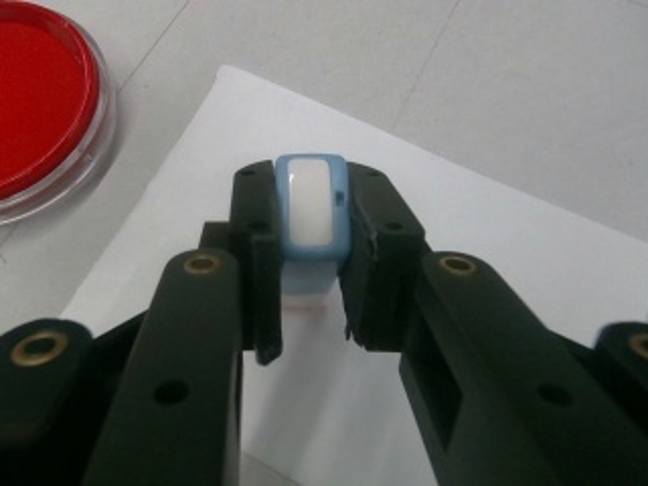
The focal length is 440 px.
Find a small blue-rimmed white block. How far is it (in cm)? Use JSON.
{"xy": [312, 183], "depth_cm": 10.4}
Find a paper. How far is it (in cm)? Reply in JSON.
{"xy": [331, 430], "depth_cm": 11.9}
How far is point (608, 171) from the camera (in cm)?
14.3
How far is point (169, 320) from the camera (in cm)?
6.5
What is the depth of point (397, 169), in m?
0.143
